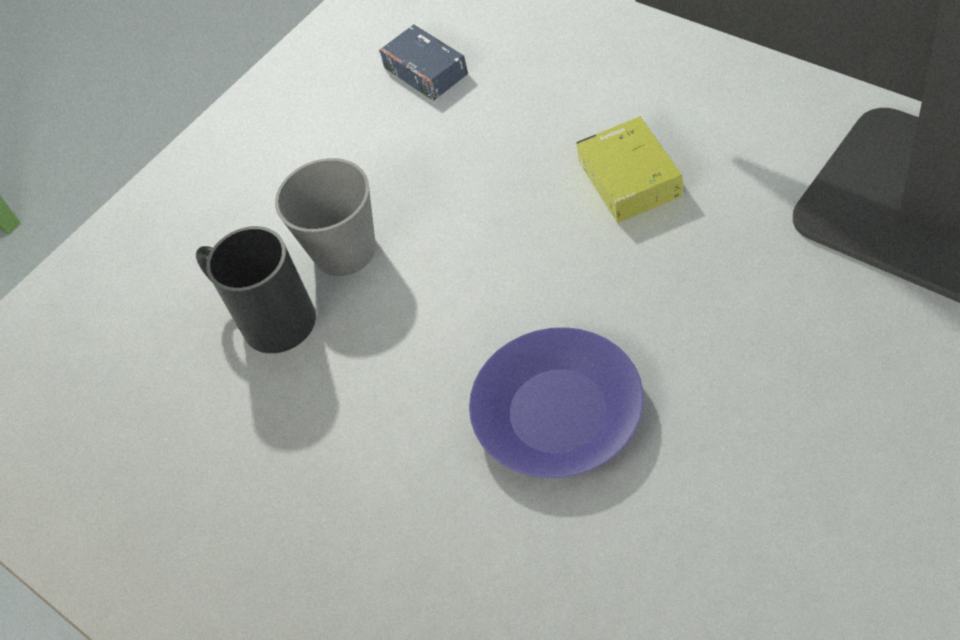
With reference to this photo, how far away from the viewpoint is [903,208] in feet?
3.346

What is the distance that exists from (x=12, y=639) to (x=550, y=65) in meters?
1.228

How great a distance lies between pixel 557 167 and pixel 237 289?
0.336 meters

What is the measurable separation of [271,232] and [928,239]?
560 mm

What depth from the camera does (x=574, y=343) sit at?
100.1cm

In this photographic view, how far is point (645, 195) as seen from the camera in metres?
1.071

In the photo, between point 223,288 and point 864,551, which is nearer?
point 864,551

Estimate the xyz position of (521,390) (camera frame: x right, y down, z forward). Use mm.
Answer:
(35, 59, 996)

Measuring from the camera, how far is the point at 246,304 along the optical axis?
1004 mm

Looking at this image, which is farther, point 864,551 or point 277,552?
point 277,552

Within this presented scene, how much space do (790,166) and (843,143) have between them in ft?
0.168

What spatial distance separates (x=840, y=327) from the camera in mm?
987

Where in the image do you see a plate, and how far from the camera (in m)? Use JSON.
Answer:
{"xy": [556, 402], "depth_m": 0.984}

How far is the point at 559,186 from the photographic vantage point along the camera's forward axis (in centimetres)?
112.4

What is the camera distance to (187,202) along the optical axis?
1.190 m

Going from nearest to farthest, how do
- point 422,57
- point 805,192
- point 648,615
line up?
point 648,615
point 805,192
point 422,57

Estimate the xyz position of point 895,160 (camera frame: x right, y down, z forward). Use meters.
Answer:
(0.372, -0.143, 1.065)

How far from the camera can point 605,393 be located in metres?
0.980
